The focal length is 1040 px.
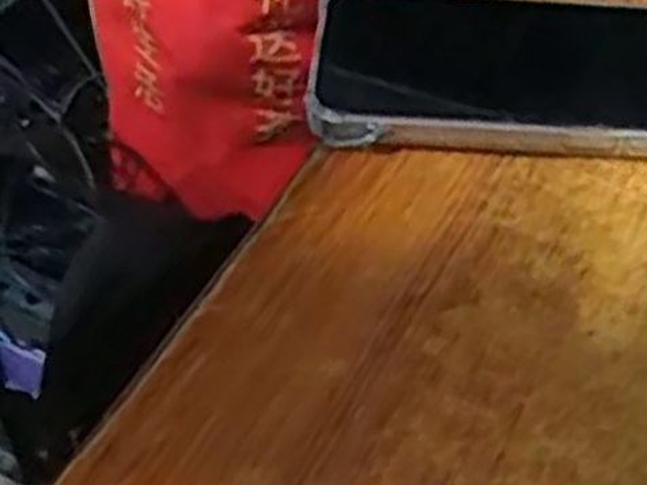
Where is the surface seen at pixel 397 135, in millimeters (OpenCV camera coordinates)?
(24, -34, 335)

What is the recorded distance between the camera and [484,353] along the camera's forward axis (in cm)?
28.2

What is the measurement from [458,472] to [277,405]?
0.051m

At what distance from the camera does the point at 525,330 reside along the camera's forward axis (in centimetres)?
29.1

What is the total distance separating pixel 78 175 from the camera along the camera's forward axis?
70.6 centimetres

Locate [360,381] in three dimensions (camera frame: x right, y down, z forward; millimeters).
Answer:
(10, 37, 281)

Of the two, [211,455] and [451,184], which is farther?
[451,184]

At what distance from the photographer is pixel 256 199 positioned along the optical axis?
2.451ft

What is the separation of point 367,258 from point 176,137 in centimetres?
40.9

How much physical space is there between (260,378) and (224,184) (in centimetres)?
44.8

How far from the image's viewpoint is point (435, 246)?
314 millimetres

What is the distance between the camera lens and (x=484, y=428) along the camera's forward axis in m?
0.266

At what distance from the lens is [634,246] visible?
1.024 feet

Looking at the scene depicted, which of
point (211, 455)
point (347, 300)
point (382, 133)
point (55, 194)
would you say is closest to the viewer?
point (211, 455)

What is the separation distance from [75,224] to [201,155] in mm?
100

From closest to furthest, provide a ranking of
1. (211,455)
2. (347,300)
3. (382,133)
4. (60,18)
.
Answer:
(211,455) → (347,300) → (382,133) → (60,18)

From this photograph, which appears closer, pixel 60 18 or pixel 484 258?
pixel 484 258

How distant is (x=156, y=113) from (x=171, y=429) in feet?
1.524

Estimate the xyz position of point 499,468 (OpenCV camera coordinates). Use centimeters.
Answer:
(4.4, 5.7, 25.8)

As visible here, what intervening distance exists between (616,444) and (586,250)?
7.3 centimetres

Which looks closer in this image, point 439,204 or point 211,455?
point 211,455

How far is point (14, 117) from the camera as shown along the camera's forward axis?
0.735 meters

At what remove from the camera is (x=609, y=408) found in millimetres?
269
